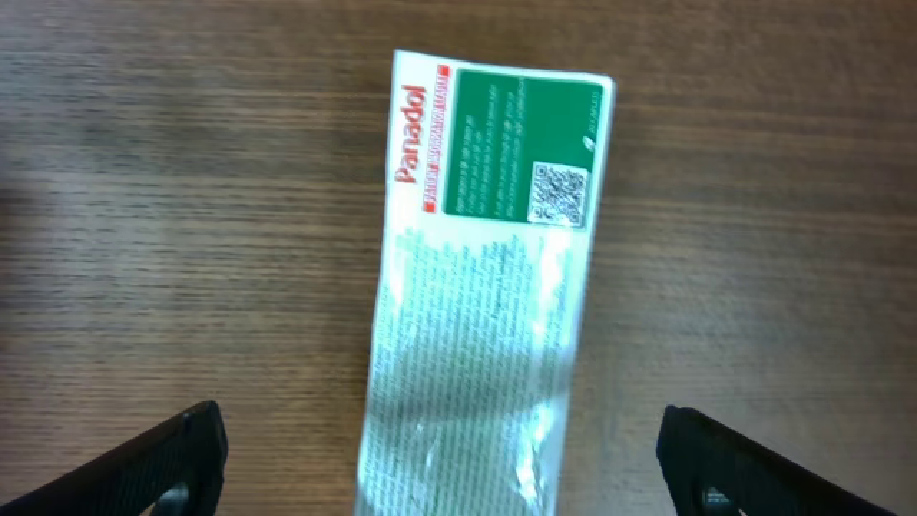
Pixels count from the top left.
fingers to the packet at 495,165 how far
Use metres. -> It measures 0.059 metres.
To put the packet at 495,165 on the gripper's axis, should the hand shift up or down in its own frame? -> It's up.
